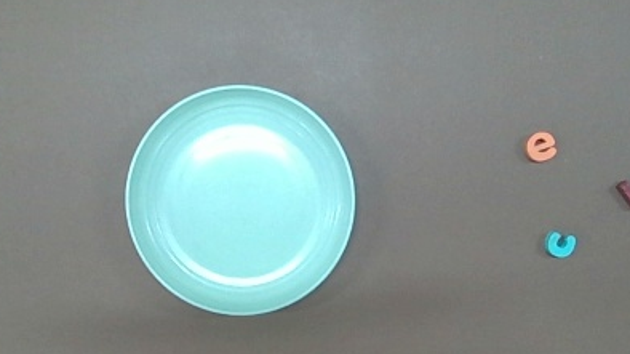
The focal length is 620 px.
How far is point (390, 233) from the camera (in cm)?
56.1
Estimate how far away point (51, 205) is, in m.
0.56
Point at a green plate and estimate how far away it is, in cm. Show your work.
Position in the image: (242, 201)
Edges: (240, 85), (240, 314)
Size in pixels = 314 - 85 = 229 px
Physical size ≈ 19.7 cm
Depth = focal length · physical size / size in pixels = 620 · 19.7 / 229 = 53.3 cm
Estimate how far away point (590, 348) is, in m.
0.57
